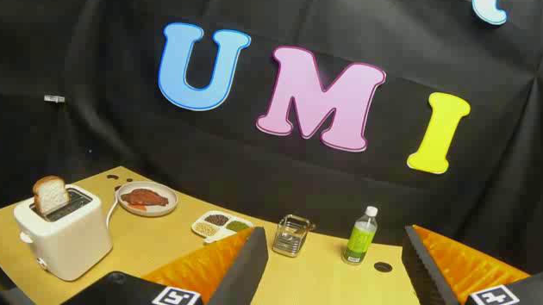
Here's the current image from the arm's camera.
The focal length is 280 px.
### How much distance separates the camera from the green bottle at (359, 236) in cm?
68.0 cm

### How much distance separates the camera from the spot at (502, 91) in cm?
67.0 cm

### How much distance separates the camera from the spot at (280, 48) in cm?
80.4 cm

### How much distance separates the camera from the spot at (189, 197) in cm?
94.6 cm

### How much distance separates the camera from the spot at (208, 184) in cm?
97.0 cm

